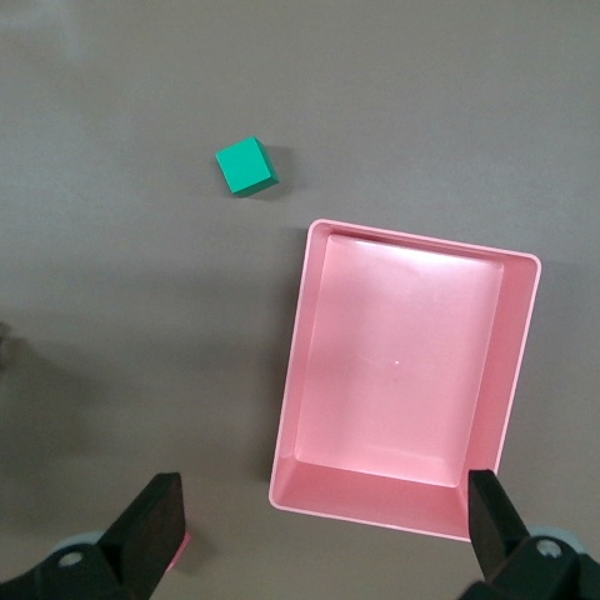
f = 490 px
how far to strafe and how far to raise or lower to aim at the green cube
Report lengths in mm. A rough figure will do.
111 millimeters left; 170 millimeters up
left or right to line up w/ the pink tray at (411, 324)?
Right
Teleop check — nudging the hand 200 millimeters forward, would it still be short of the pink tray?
Yes
